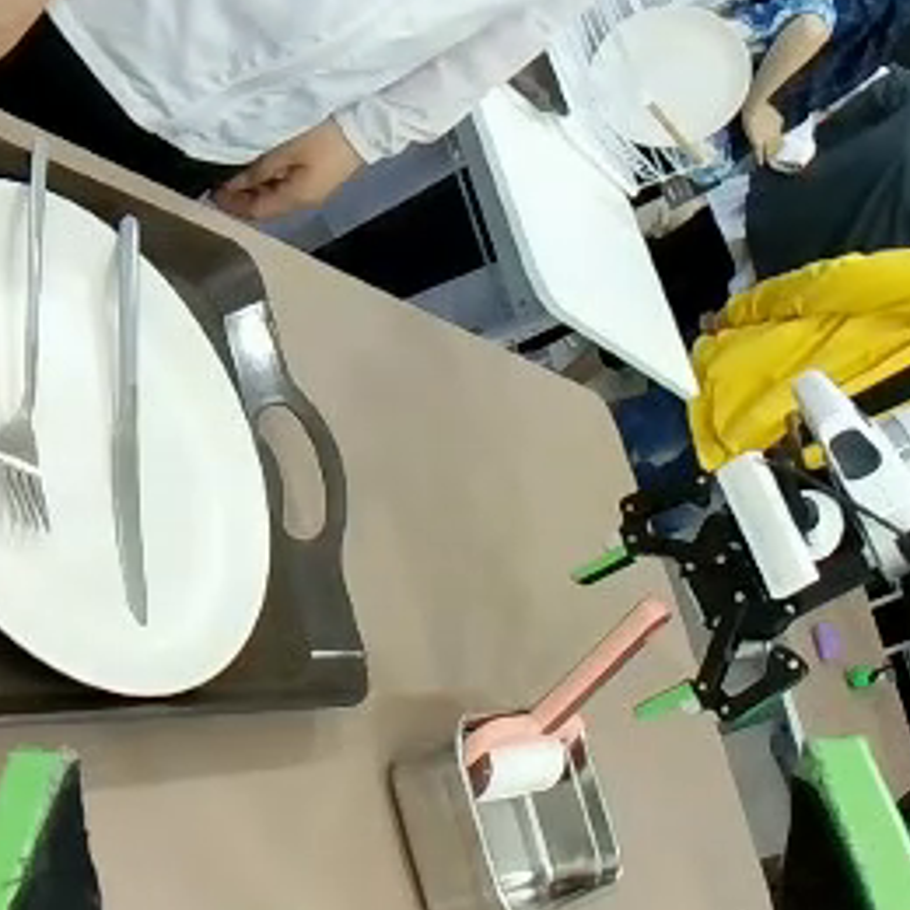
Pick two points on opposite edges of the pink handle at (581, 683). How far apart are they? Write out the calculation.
True span: about 10.7 cm
Edges: (538, 727), (661, 603)
Apparent span = sqrt((661 - 538)^2 + (727 - 603)^2) = 175 px
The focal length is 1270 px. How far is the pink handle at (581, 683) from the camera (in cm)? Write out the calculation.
Depth = focal length * true span / apparent span = 1270 * 10.7 / 175 = 77.7 cm
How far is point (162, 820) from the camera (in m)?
0.54
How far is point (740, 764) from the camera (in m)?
2.16
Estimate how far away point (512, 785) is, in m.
0.74
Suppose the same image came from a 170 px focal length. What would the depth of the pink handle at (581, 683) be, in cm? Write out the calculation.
Depth = focal length * true span / apparent span = 170 * 10.7 / 175 = 10.4 cm
